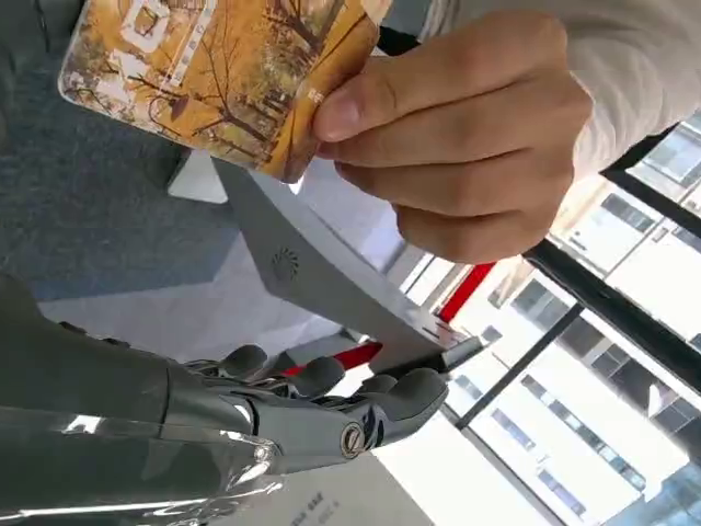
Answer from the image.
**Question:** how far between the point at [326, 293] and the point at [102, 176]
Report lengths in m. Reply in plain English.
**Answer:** Going straight from the point at [326, 293] to the point at [102, 176] covers 0.76m.

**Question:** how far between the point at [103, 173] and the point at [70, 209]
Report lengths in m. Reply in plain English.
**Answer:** Going straight from the point at [103, 173] to the point at [70, 209] covers 0.15m.

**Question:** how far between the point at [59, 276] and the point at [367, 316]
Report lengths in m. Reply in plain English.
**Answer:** Going straight from the point at [59, 276] to the point at [367, 316] covers 1.04m.

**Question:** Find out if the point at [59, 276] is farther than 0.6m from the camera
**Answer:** yes

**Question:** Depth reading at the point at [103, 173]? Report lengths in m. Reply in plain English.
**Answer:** From where the picture was taken, the point at [103, 173] is about 1.36m away.

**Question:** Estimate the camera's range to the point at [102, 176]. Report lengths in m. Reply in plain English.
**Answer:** By my estimate, the point at [102, 176] is 1.36m from the camera.

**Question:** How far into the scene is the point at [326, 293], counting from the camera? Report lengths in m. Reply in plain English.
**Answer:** The depth of the point at [326, 293] is 1.29m.

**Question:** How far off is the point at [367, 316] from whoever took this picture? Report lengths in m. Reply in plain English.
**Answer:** The camera sees the point at [367, 316] at a depth of 1.24m.

